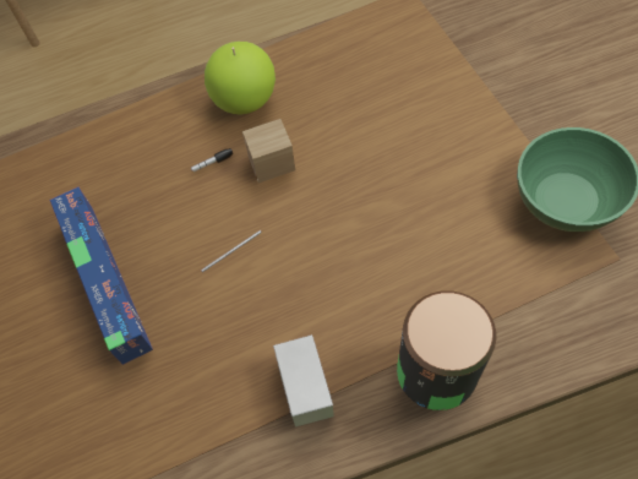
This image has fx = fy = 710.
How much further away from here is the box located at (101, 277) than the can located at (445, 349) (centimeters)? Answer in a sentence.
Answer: My estimate is 12.0 cm.
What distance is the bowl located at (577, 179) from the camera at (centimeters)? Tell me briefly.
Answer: Close to 76.4 cm.
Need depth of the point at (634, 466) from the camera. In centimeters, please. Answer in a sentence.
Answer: It's 150.7 cm away.
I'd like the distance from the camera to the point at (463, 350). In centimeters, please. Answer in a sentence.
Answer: The camera is 57.1 cm from the point at (463, 350).
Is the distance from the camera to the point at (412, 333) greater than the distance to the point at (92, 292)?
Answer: no
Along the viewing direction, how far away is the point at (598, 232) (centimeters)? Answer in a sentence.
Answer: It's about 73.9 cm away.
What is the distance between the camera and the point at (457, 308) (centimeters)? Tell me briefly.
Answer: 58.9 cm, roughly.
